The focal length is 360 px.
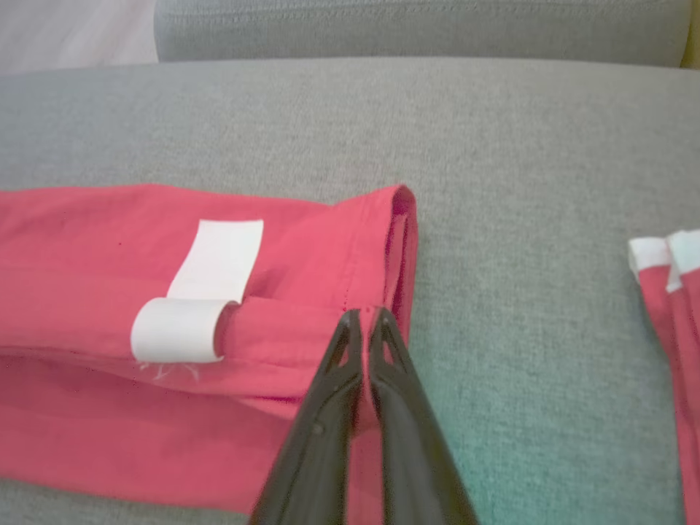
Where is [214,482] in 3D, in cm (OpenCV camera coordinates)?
(-4.7, 7.6, 11.9)

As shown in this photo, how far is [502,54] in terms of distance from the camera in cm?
33.4

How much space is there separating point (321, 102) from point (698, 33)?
0.376 m

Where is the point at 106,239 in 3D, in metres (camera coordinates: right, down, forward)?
(-0.114, -0.011, 0.171)

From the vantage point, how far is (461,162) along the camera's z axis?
0.603ft

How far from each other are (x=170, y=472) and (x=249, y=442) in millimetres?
31

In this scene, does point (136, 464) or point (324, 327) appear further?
point (136, 464)

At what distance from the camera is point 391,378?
73 millimetres

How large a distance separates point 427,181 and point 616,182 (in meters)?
0.089

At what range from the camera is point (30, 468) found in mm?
131

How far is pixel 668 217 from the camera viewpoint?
154 mm

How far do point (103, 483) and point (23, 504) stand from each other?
0.044 m

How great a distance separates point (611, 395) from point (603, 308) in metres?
0.034

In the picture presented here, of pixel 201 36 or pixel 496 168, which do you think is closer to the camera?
pixel 496 168

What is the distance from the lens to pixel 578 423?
0.119 meters

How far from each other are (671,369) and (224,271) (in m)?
0.164

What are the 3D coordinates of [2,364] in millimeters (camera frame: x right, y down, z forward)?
(-149, 43, 150)

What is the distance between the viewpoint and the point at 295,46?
0.368m

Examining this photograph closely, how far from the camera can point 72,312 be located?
0.116 meters

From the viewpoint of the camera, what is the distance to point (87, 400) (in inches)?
5.43

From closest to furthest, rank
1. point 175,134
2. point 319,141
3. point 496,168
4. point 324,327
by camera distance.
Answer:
1. point 324,327
2. point 496,168
3. point 319,141
4. point 175,134

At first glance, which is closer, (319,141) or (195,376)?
(195,376)

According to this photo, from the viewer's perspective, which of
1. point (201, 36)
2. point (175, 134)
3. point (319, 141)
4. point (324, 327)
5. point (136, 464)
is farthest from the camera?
point (201, 36)
